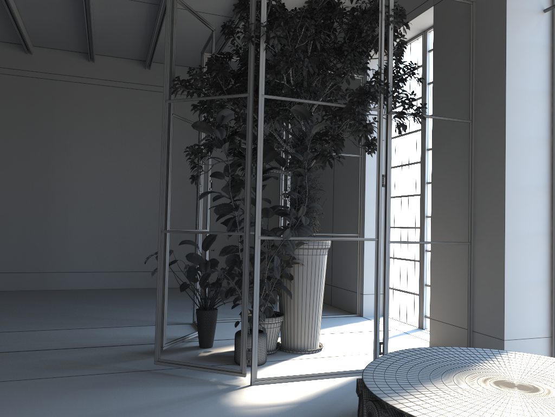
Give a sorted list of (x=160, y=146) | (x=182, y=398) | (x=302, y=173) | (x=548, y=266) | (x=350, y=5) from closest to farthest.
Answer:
(x=182, y=398)
(x=302, y=173)
(x=548, y=266)
(x=350, y=5)
(x=160, y=146)

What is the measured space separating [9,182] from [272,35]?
663 cm

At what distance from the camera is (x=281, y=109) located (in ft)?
14.3

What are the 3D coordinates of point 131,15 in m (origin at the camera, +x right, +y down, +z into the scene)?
(-2.18, -2.89, 7.20)

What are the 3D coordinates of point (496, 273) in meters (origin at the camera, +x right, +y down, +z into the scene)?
(1.90, 0.56, 4.17)

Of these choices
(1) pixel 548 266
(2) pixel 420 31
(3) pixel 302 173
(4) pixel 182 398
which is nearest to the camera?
(4) pixel 182 398

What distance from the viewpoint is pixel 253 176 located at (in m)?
3.77

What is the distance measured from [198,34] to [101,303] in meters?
4.53

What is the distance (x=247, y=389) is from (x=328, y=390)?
2.00ft

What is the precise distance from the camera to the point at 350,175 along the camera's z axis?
7.15m

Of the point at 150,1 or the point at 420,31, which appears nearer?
the point at 420,31

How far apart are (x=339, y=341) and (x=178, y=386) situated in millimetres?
2136

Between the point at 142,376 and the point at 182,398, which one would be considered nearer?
the point at 182,398

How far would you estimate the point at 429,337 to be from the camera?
4.99 metres

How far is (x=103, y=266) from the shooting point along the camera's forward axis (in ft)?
29.0

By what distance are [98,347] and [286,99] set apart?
3.00 meters

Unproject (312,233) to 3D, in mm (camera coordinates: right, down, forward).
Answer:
(280, 202, 3850)

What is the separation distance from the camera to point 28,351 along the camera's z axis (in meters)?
4.53

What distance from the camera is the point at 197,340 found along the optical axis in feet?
16.8

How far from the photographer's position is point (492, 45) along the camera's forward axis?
4308 millimetres

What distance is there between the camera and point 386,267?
413 cm

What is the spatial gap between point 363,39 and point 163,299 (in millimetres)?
3118

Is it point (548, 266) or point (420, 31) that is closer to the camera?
point (548, 266)
